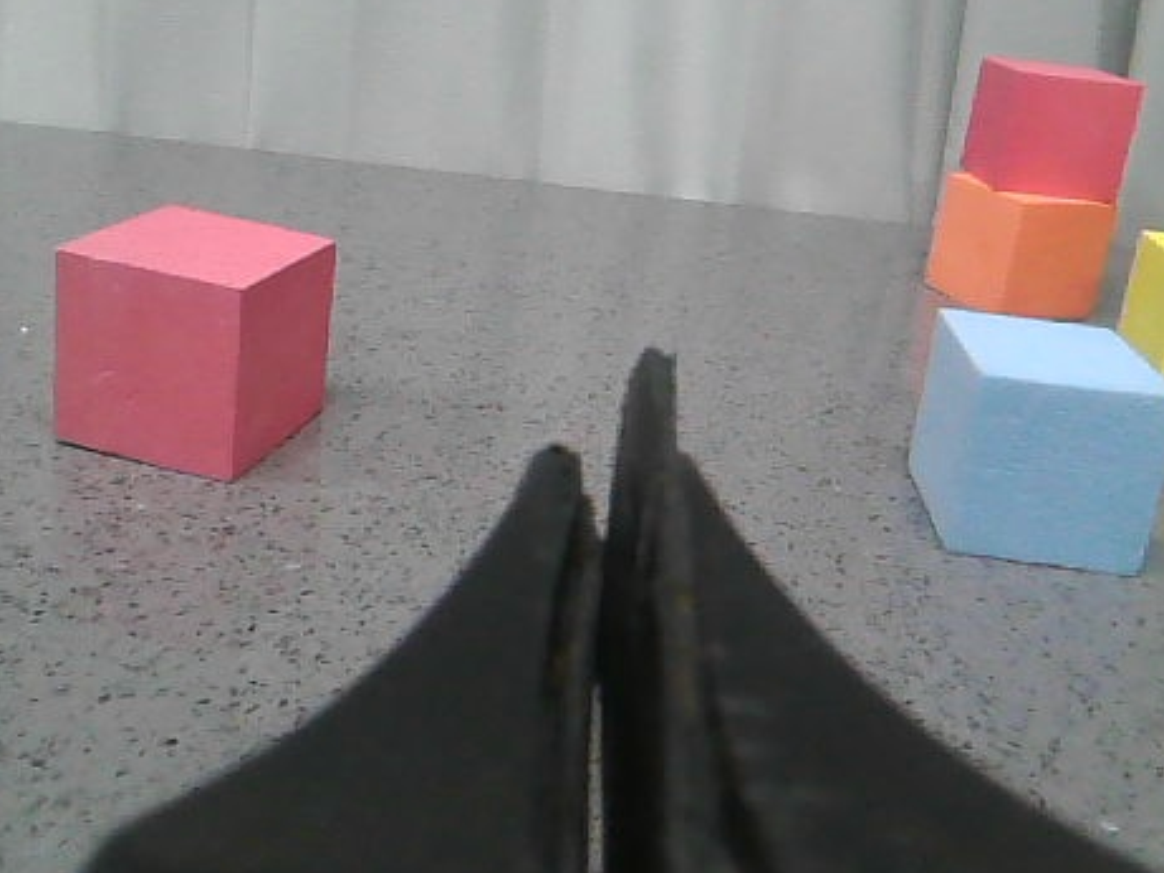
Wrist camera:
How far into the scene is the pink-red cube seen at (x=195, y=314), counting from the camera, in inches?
~13.9 in
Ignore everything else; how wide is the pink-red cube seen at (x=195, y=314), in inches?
~3.2 in
